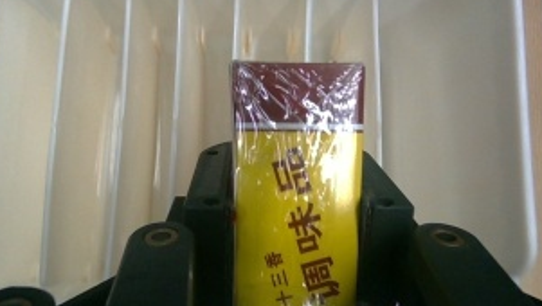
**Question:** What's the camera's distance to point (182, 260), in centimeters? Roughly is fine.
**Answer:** 6

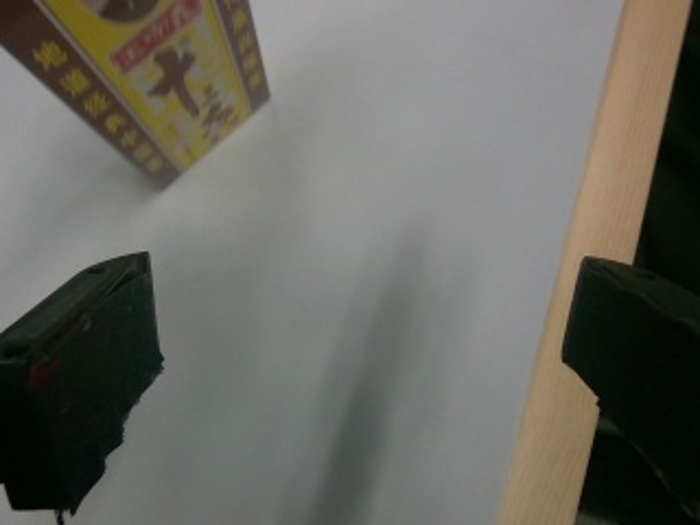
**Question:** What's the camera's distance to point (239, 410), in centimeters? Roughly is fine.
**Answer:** 17

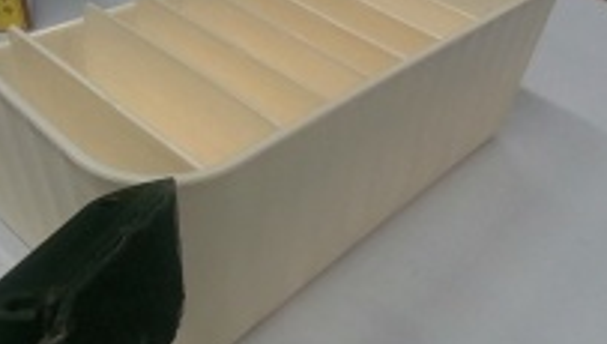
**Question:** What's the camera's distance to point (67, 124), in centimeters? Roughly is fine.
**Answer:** 23

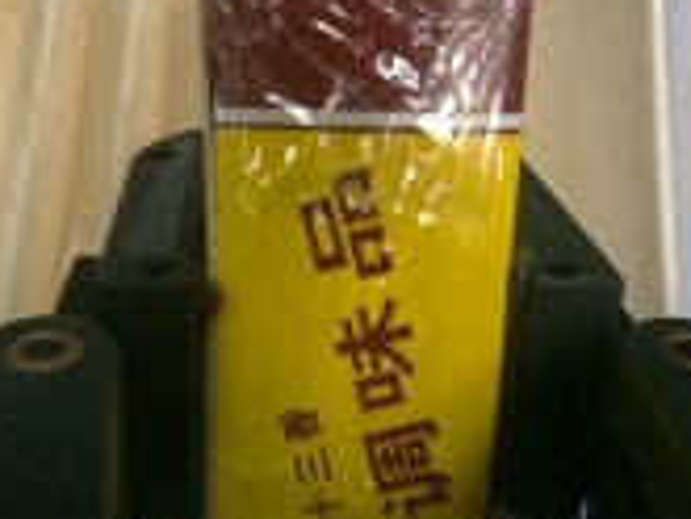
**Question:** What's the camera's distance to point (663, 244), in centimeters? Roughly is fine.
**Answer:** 19

